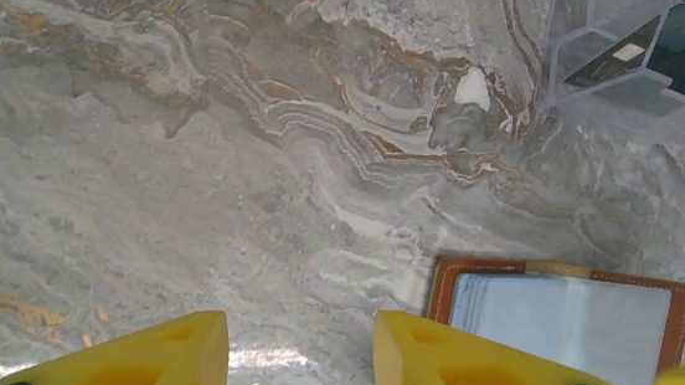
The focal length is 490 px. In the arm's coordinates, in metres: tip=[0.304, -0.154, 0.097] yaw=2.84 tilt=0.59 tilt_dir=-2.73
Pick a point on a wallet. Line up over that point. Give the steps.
Wallet: at (567, 309)
Where the gripper would land: (191, 240)
Offset right in the image ≈ 0.188 m
Offset up in the image ≈ -0.055 m
Image right, in the arm's axes = (cos(yaw), sin(yaw)) = (cos(2.84), sin(2.84)) = (-0.955, 0.297)
Image up, in the arm's axes = (-sin(yaw), cos(yaw)) = (-0.297, -0.955)
Move = offset right × image right + offset up × image up = 0.188 × (-0.955, 0.297) + (-0.055) × (-0.297, -0.955) = (-0.163, 0.108) m
New position = tip + move = (0.304, -0.154) + (-0.163, 0.108) = (0.141, -0.046) m
Length of the move = √((-0.163)² + 0.108²) = 0.196 m
Already lined up (within 0.02 m)? 0.196 ≥ 0.02, so no
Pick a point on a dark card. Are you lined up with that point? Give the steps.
Dark card: at (622, 61)
Where the gripper would land: (191, 240)
Offset right in the image ≈ 0.171 m
Offset up in the image ≈ 0.065 m
Image right, in the arm's axes = (cos(yaw), sin(yaw)) = (cos(2.84), sin(2.84)) = (-0.955, 0.297)
Image up, in the arm's axes = (-sin(yaw), cos(yaw)) = (-0.297, -0.955)
Move = offset right × image right + offset up × image up = 0.171 × (-0.955, 0.297) + 0.065 × (-0.297, -0.955) = (-0.183, -0.011) m
New position = tip + move = (0.304, -0.154) + (-0.183, -0.011) = (0.121, -0.165) m
Length of the move = √((-0.183)² + (-0.011)²) = 0.183 m
Lined up (within 0.02 m)? 0.183 ≥ 0.02, so no
